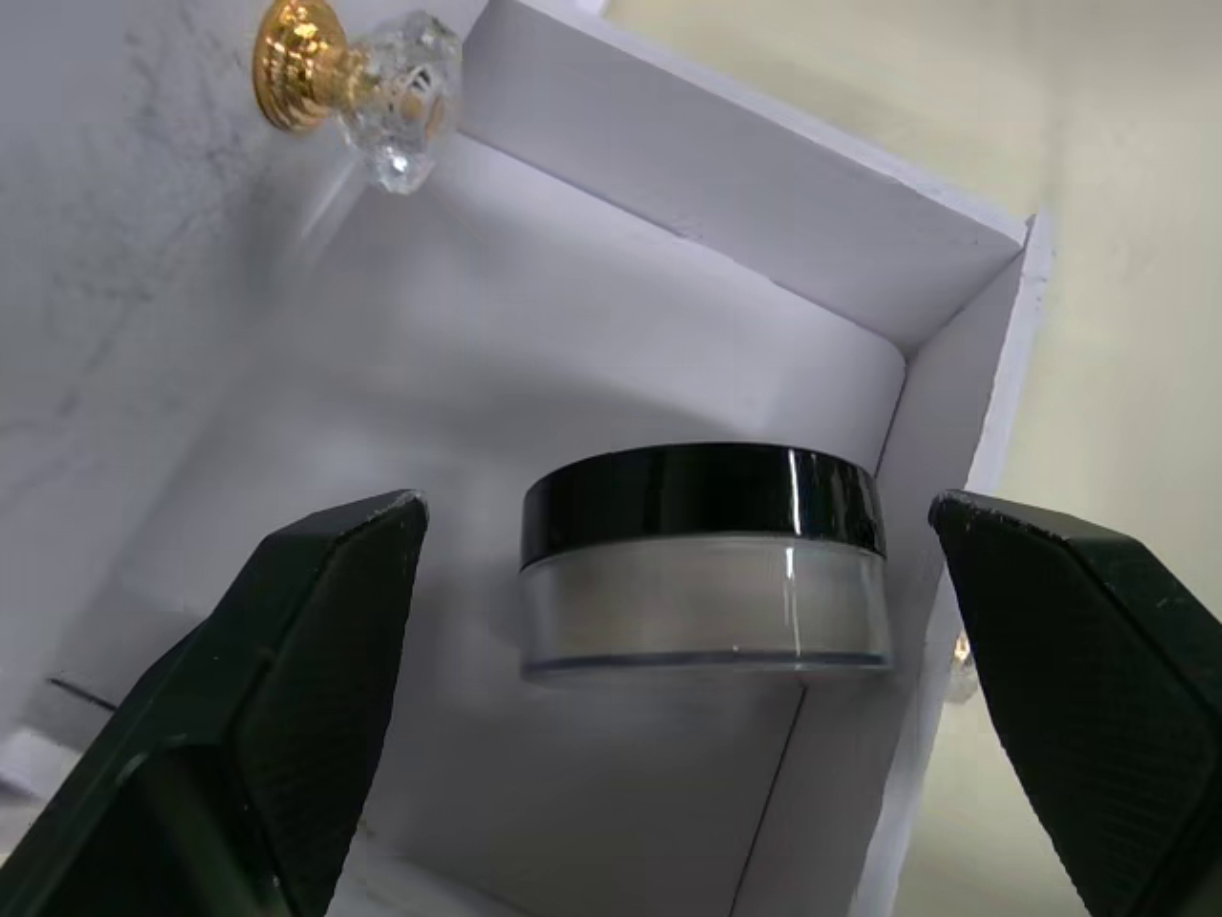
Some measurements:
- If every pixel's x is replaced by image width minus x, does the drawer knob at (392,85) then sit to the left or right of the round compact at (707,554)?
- Right.
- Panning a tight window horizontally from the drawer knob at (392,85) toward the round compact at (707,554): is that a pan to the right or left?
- Right.
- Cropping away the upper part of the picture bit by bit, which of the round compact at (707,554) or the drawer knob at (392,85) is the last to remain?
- The round compact.
